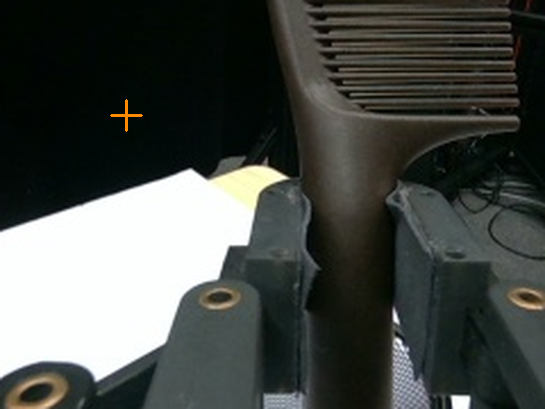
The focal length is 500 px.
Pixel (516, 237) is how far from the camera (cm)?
From the viewpoint of this photo, pixel (516, 237) is 157.0 centimetres away.
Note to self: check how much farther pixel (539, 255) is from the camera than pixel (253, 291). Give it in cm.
The additional distance from the camera to pixel (539, 255), beyond pixel (253, 291), is 141.8 centimetres.
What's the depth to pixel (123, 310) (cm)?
From where the picture was taken, pixel (123, 310) is about 36.0 centimetres away.
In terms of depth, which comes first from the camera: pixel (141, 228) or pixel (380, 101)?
Between pixel (380, 101) and pixel (141, 228), the nearer to the camera turns out to be pixel (380, 101).
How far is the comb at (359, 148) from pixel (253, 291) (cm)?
The distance of the comb at (359, 148) from pixel (253, 291) is about 3.6 centimetres.
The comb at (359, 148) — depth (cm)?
The distance between the camera and the comb at (359, 148) comes out to 9.2 centimetres.
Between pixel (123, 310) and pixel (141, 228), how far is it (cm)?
Measured in 3D, the distance from pixel (141, 228) to pixel (123, 310) is 10.6 centimetres.
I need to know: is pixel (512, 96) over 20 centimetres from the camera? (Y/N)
N.
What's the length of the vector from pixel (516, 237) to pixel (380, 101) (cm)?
The straight-line distance between pixel (516, 237) and pixel (380, 101) is 167.4 centimetres.
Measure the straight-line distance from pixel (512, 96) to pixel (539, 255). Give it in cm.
Straight-line distance, pixel (512, 96) to pixel (539, 255): 161.1 centimetres.
